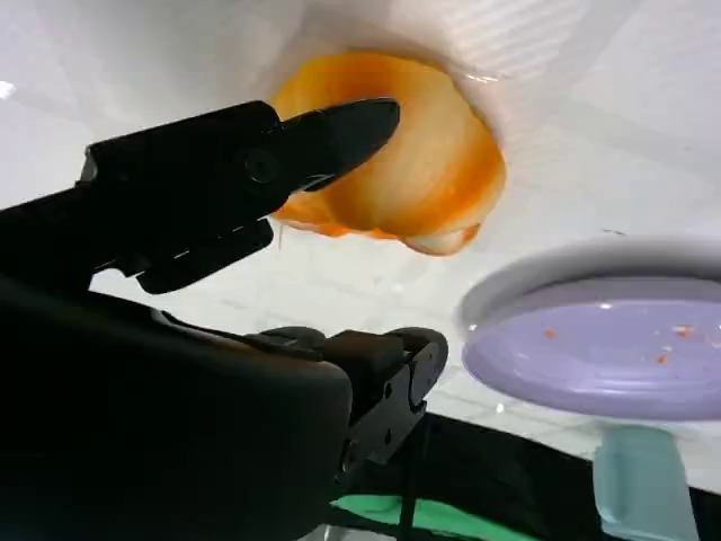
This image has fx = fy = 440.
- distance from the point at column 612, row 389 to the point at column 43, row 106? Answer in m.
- 0.40 meters
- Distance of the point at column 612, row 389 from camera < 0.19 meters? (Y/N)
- N
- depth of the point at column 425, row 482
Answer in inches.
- 31 inches
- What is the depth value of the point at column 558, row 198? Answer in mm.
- 184 millimeters
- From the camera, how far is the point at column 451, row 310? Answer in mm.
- 290 millimeters
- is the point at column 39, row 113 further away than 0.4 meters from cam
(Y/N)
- N
